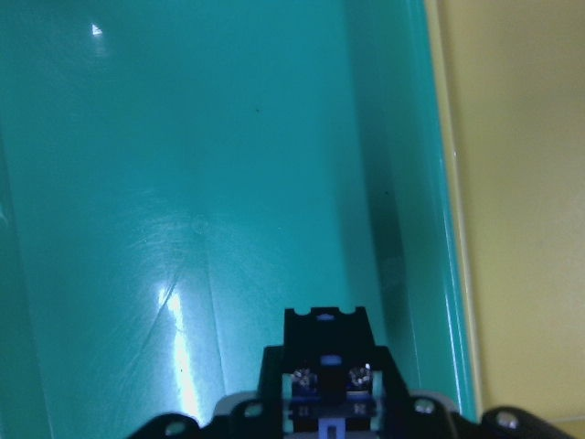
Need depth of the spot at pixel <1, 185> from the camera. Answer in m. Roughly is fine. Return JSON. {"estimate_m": 0.23}
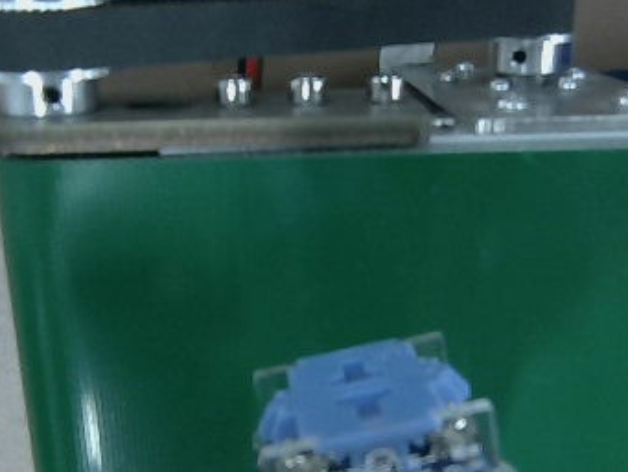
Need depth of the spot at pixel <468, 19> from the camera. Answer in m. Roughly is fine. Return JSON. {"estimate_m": 0.18}
